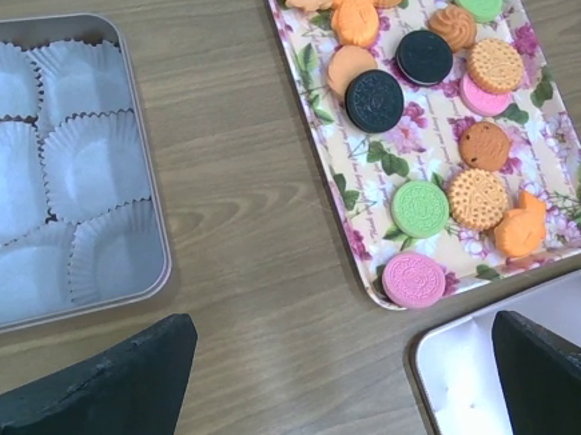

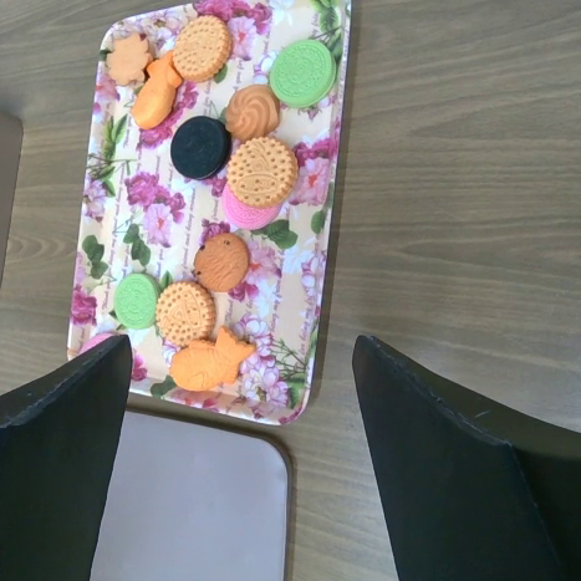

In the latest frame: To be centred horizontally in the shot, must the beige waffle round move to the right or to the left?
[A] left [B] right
[B] right
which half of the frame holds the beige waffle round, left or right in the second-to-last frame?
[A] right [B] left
[A] right
